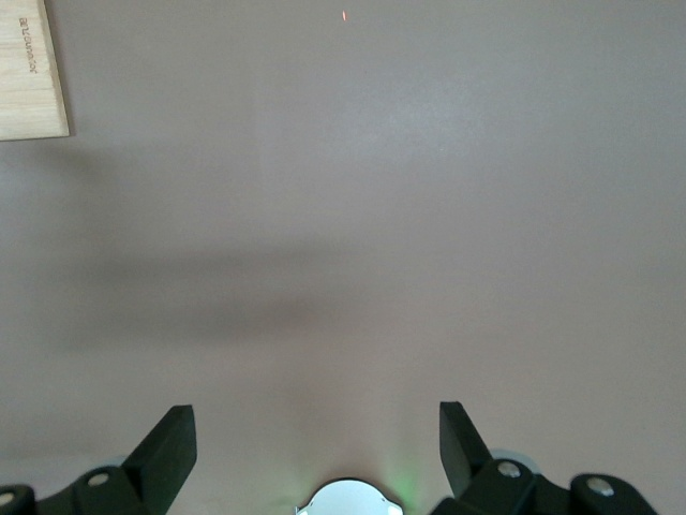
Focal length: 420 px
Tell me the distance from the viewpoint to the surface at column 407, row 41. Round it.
Depth: 58 cm.
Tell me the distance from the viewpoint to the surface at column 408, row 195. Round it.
Depth: 62 cm.
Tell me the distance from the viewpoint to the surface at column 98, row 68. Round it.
Depth: 59 cm.
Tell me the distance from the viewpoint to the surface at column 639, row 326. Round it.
Depth: 66 cm.
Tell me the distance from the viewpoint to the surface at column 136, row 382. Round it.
Depth: 69 cm.
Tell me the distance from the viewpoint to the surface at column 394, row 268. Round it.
Depth: 64 cm.
